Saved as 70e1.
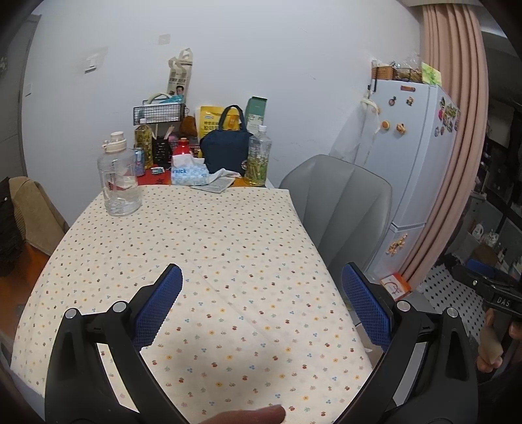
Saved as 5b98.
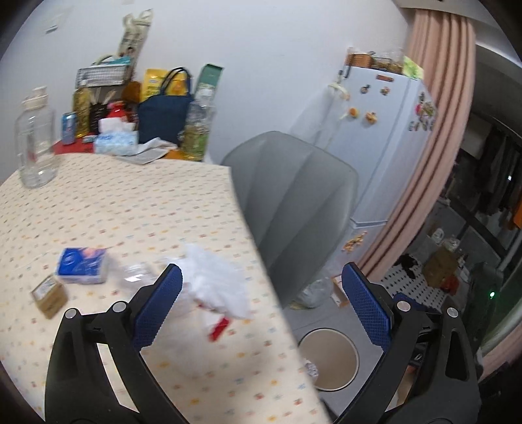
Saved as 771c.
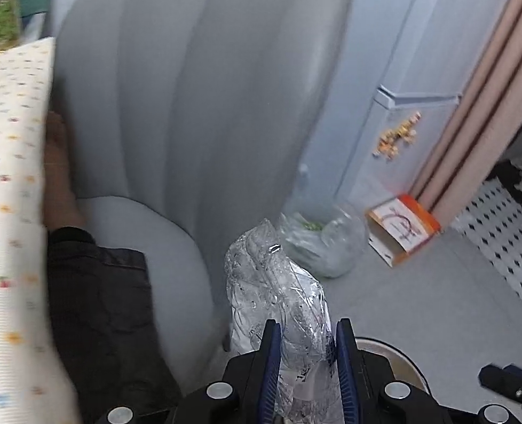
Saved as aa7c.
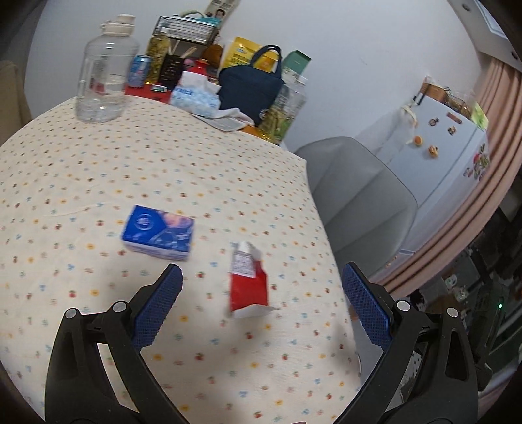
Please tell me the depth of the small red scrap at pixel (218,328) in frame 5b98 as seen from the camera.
20.1cm from the camera.

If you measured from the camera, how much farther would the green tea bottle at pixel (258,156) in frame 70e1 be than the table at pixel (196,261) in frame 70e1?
My estimate is 34.4cm.

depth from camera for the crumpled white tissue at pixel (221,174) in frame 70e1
About 78.7cm.

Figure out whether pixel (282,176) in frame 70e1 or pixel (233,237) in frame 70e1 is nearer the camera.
Pixel (233,237) in frame 70e1, I think.

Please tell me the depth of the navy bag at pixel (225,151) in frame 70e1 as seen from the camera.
I'd say 77.9cm.

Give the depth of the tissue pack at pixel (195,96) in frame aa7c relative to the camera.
It's 46.1cm away.

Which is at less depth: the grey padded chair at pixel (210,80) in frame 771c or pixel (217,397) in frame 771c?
Pixel (217,397) in frame 771c is the nearer one.

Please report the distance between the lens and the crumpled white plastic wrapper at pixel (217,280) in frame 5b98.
It's roughly 23.7cm from the lens.

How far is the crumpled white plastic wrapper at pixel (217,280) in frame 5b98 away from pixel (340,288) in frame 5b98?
About 125.3cm.

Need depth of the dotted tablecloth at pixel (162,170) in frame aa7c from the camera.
The camera is 28.2cm from the dotted tablecloth at pixel (162,170) in frame aa7c.

